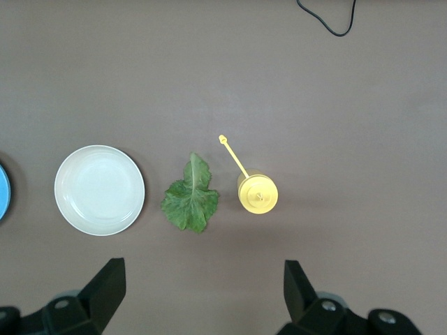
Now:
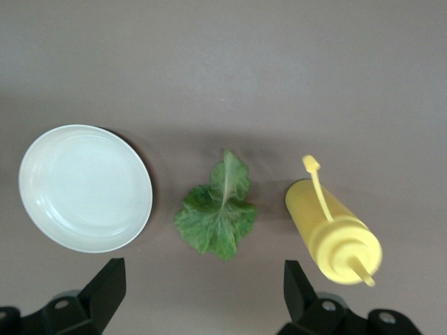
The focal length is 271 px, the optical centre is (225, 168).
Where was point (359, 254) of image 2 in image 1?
[262, 191]
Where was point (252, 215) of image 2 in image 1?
[215, 197]
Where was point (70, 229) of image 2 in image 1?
[88, 221]
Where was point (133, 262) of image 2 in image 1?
[133, 244]
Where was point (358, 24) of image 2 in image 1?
[265, 67]
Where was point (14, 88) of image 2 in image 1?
[52, 127]
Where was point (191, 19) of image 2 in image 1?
[162, 75]
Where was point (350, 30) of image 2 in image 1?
[261, 71]
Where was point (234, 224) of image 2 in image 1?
[203, 206]
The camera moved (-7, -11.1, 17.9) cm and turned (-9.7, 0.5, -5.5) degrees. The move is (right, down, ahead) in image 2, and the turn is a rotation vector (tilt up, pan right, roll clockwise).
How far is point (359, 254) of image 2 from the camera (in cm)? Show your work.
Same point in image 1: (262, 191)
Lens distortion: small
Corrected for the turn = (262, 191) rotated by (9.7, -0.5, 5.5) degrees = (259, 148)
Disparity in y = 148 - 254 = -106 px
Pixels from centre = 148 - 168 = -20 px
Depth = (focal length * move down - pixels from centre * move ahead) / disparity = (271 * (-11.1) - (-20) * 17.9) / (-106) = (-3008.1 - (-358)) / (-106) = -2650.1 / (-106) = 25.0 cm
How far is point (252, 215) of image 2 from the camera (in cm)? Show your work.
Same point in image 1: (215, 197)
Lens distortion: small
Corrected for the turn = (215, 197) rotated by (9.7, -0.5, 5.5) degrees = (212, 150)
Disparity in y = 150 - 215 = -65 px
Pixels from centre = 150 - 168 = -18 px
Depth = (focal length * move down - pixels from centre * move ahead) / disparity = (271 * (-11.1) - (-18) * 17.9) / (-65) = (-3008.1 - (-322.2)) / (-65) = -2685.9 / (-65) = 41.3 cm
